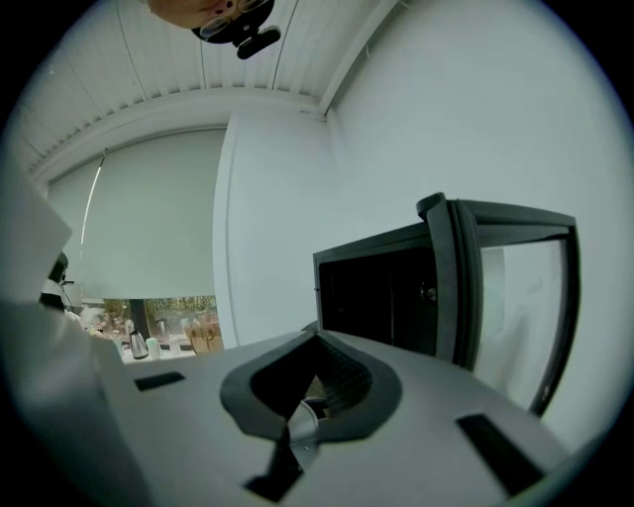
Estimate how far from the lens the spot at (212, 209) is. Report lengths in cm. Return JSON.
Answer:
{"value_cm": 104.9}
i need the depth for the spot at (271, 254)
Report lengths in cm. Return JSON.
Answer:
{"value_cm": 102.3}
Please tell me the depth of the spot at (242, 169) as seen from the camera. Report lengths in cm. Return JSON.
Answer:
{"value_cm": 101.9}
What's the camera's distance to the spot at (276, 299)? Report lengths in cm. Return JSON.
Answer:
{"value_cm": 99.1}
